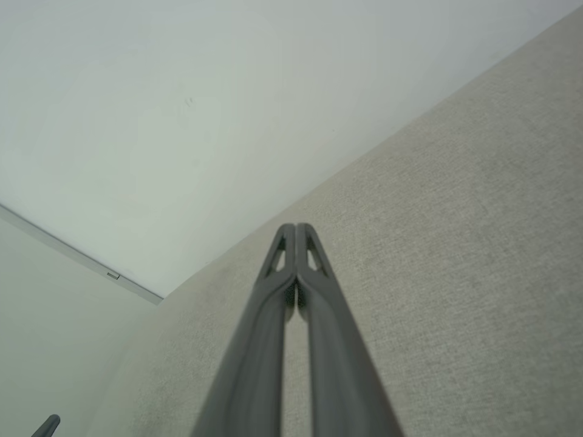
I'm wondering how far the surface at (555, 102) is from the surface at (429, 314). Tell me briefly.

About 21.7 cm.

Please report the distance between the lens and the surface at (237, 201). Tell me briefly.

Roughly 73.7 cm.

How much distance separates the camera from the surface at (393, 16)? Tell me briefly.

Close to 47.8 cm.

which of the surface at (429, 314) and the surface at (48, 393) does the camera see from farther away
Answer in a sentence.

I'd go with the surface at (48, 393).

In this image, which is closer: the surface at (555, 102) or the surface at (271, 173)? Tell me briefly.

Looks like the surface at (555, 102).

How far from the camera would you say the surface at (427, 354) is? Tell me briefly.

Roughly 19.3 cm.

